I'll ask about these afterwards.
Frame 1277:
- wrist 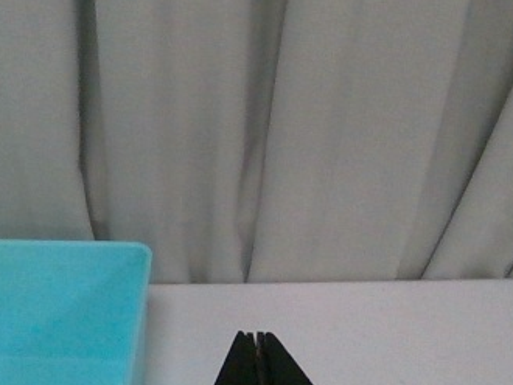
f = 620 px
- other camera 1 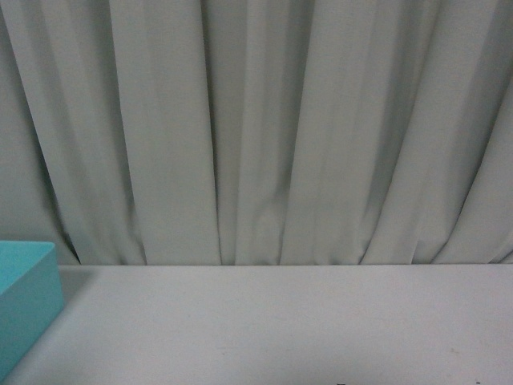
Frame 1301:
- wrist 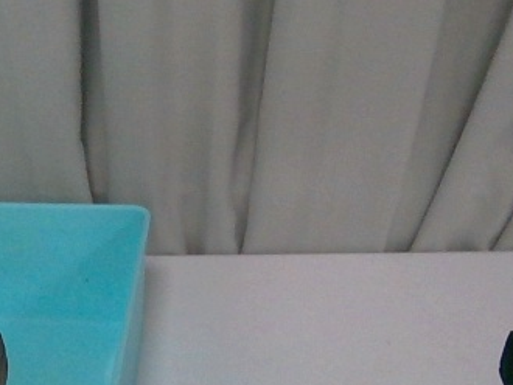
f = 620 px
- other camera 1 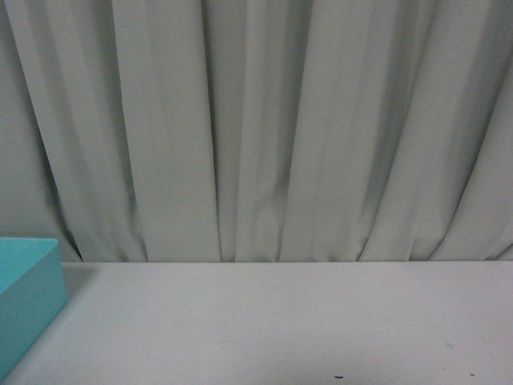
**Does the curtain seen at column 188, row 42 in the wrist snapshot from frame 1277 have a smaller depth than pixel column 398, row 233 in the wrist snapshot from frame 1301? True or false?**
true

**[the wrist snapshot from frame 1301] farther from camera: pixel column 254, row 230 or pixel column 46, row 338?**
pixel column 254, row 230

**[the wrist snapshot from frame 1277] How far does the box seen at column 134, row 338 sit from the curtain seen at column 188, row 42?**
~196mm

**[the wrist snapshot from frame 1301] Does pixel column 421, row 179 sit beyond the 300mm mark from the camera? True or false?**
true

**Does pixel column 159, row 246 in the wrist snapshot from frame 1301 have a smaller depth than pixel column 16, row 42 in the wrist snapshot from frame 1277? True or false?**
false

